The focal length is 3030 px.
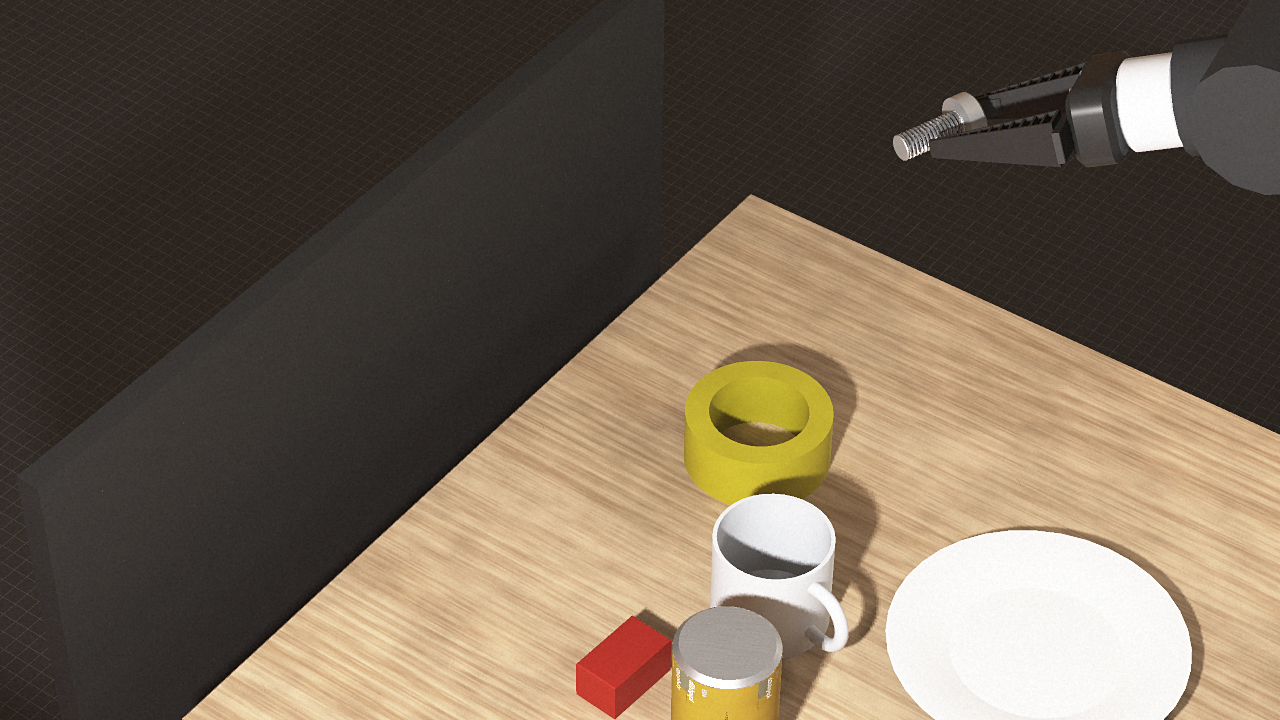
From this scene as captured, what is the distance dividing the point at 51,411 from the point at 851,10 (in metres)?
1.316

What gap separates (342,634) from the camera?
218.0 cm

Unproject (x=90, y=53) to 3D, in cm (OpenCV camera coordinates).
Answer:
(-76.6, -42.7, 421.9)

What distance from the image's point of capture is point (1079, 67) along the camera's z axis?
215.1cm

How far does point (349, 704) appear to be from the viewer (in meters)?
2.132

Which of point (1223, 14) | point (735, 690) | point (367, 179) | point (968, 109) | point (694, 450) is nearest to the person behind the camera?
point (735, 690)

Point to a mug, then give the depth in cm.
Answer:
[779, 569], 222.4 cm

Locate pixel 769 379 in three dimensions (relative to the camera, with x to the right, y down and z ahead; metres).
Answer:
(0.099, 0.015, 2.313)

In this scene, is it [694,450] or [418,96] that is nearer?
[694,450]

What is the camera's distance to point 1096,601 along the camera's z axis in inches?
86.68

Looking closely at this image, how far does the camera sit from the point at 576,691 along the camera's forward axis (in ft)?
7.012

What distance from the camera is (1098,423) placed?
2.347m

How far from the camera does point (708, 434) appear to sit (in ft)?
7.434

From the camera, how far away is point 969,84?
418.4cm

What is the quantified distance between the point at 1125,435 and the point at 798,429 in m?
0.254

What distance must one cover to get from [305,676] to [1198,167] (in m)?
2.198

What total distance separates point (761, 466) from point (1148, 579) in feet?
0.966

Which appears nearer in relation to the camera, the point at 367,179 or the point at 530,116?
the point at 530,116
